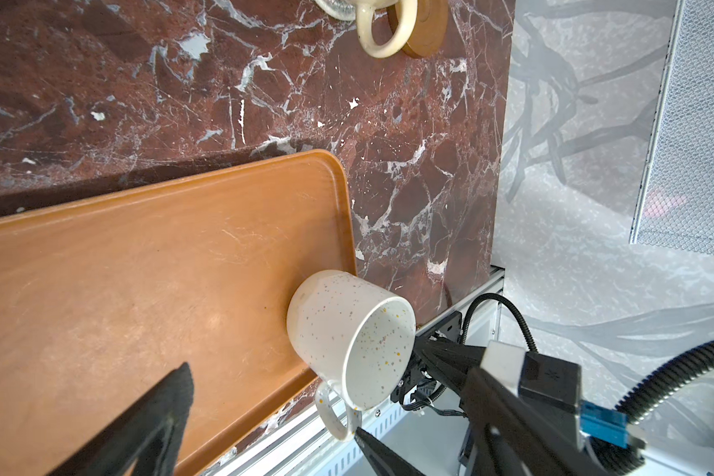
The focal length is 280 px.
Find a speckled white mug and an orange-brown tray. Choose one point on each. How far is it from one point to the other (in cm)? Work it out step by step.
Speckled white mug: pixel (349, 322), depth ≈ 21.3 cm
Orange-brown tray: pixel (78, 296), depth ≈ 17.8 cm
Difference in the image plane ≈ 17.6 cm
Depth difference = 21.3 - 17.8 = 3.5 cm
Straight-line distance = sqrt(difference in the image plane^2 + depth difference^2) = sqrt(17.6^2 + 3.5^2) = 17.9 cm
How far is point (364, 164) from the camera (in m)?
0.325
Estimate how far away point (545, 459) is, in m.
0.061
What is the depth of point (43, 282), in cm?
16.7
